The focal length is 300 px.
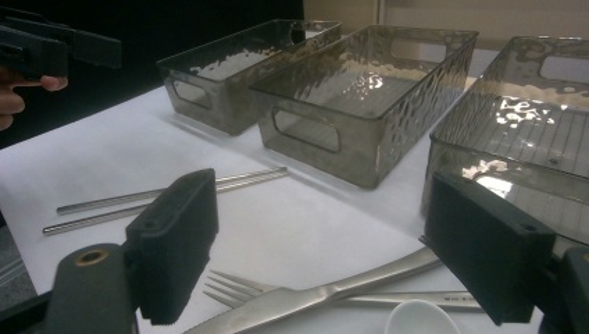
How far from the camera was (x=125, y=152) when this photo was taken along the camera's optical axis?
394 mm

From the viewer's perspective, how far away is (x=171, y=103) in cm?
50.1

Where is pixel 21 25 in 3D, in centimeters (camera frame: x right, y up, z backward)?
(-22.1, 11.5, -24.4)

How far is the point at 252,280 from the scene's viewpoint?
0.224 meters

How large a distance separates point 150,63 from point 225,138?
31.5cm

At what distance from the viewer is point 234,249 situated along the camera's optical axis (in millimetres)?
248

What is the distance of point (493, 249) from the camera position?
0.067 meters

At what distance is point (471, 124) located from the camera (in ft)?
1.000

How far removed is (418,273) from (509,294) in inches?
6.32

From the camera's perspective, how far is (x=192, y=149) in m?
0.380

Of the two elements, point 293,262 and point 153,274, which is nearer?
point 153,274

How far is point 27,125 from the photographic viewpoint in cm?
48.7

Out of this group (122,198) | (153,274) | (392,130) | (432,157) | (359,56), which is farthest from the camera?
(359,56)

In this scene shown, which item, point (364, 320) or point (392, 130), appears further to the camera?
point (392, 130)

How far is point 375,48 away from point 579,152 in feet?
0.961

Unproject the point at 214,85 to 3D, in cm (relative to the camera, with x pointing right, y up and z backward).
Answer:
(-9.3, 9.6, -35.4)

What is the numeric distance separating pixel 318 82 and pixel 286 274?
0.893 feet
